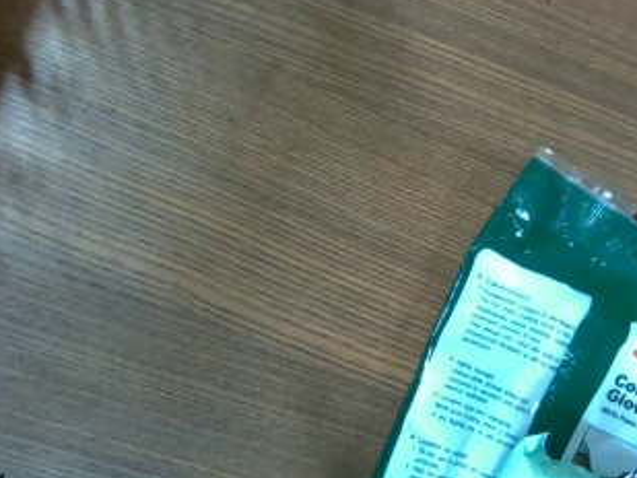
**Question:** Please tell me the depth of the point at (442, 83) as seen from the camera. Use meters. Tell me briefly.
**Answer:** The point at (442, 83) sits 0.274 m from the camera.

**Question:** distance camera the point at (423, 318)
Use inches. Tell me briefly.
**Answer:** Looking through the camera, the point at (423, 318) is about 10.7 in away.

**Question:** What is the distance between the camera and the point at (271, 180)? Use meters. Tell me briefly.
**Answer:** From the lens, the point at (271, 180) is about 0.270 m away.

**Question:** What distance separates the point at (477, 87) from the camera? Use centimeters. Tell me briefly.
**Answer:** The point at (477, 87) lies at roughly 27.5 cm from the camera.

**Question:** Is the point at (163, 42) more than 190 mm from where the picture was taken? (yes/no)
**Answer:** Yes.

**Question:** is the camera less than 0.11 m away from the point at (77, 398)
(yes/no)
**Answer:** No.

